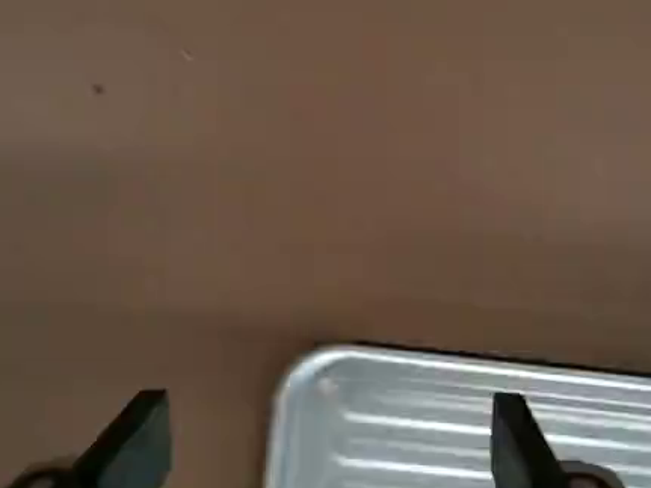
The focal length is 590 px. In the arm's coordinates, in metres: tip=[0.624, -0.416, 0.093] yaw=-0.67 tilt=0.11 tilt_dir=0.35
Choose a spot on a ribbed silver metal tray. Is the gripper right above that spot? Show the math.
Ribbed silver metal tray: at (378, 473)
Spot straight below the gripper: (336, 325)
Error right in the picture ≈ 0.018 m
Error up in the picture ≈ -0.064 m
Picture right, in the arm's axes = (cos(yaw), sin(yaw)) = (cos(-0.67), sin(-0.67)) = (0.784, -0.621)
Picture up, in the arm's axes = (-sin(yaw), cos(yaw)) = (0.621, 0.784)
Move = error right · picture right + error up · picture up = 0.018 · (0.784, -0.621) + (-0.064) · (0.621, 0.784) = (-0.026, -0.061) m
Target = tip + move = (0.624, -0.416) + (-0.026, -0.061) = (0.598, -0.477) m
Distance to move = √((-0.026)² + (-0.061)²) = 0.066 m
Lined up (within 0.02 m)? 0.066 ≥ 0.02, so no
